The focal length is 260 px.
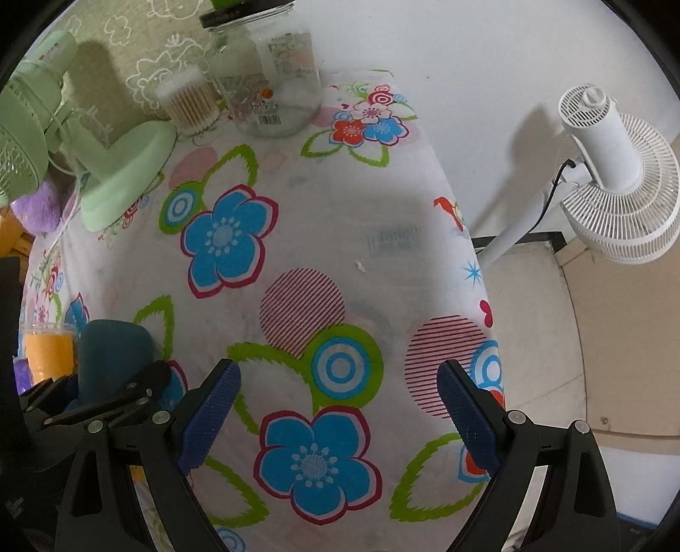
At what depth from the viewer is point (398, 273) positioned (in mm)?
166

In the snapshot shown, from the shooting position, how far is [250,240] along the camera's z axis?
0.181 m

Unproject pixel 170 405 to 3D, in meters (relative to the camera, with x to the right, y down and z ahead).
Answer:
(-0.123, 0.085, 0.151)

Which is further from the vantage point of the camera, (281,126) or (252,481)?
(281,126)

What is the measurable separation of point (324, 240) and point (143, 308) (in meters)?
0.161

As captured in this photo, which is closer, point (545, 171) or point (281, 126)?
point (281, 126)

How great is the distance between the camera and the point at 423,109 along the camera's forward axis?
328 mm

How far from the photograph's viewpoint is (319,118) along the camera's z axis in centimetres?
21.7

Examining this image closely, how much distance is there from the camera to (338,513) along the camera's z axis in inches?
4.84

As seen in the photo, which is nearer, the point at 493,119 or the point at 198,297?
the point at 198,297

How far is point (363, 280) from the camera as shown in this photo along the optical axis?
0.166 m

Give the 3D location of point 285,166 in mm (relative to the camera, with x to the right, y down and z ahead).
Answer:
(-44, -104, 200)

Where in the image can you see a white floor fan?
(616,169)

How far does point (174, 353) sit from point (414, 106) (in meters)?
0.441

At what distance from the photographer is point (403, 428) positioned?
13.8cm

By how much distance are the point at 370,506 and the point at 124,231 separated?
1.072 feet

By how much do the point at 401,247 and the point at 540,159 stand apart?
570mm

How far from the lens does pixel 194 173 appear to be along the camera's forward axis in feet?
0.691
